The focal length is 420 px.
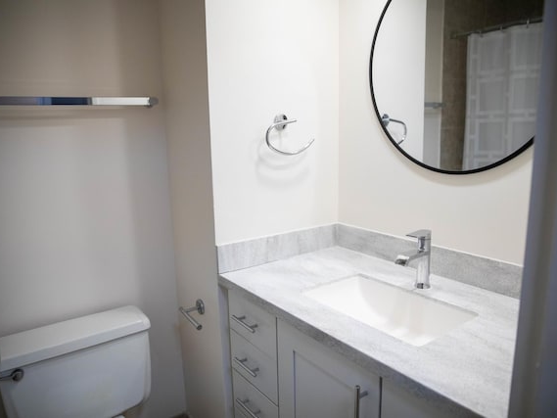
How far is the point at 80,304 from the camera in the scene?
1.69 metres

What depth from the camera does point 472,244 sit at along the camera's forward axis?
1307 mm

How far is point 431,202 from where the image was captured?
1.41 meters

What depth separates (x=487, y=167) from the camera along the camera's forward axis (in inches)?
48.2

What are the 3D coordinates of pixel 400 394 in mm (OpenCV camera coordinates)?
(259, 391, 880)

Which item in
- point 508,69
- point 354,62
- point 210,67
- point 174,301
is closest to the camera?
point 508,69

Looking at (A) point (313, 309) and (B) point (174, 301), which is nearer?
(A) point (313, 309)

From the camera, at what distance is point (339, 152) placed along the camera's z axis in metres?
1.75

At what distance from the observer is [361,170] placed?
1.66 m

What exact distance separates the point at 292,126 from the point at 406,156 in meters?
0.44

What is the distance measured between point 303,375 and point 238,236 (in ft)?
1.80

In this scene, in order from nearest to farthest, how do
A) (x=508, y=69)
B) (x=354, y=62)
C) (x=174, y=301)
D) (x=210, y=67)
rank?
(x=508, y=69) < (x=210, y=67) < (x=354, y=62) < (x=174, y=301)

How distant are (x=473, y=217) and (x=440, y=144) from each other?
0.26 meters

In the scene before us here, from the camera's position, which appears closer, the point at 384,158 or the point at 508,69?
the point at 508,69

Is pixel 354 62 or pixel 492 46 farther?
pixel 354 62

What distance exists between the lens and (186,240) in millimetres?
1732

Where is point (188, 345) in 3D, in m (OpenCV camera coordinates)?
(-0.40, 0.61, 1.89)

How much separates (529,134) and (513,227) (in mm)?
265

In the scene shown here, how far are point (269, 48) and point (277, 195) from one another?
532mm

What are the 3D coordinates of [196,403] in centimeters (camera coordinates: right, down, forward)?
(-37, 89, 191)

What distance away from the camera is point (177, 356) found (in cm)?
197

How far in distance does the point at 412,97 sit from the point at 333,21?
0.48m

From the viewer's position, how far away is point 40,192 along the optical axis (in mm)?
1558
